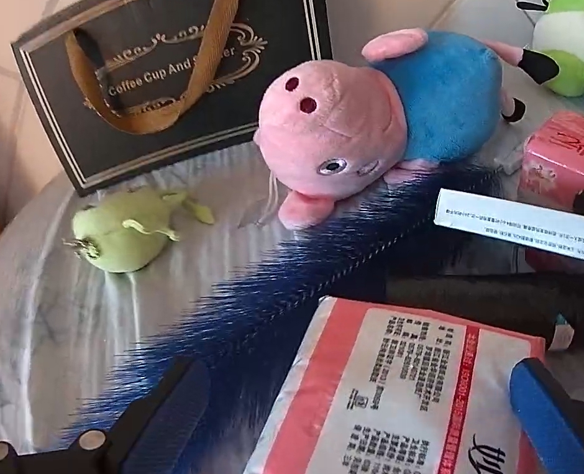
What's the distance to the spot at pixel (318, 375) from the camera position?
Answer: 11.6 centimetres
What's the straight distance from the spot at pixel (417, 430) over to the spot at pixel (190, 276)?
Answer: 17.6 centimetres
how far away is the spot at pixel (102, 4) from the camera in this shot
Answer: 24.1 centimetres
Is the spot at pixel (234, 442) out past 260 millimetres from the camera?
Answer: no
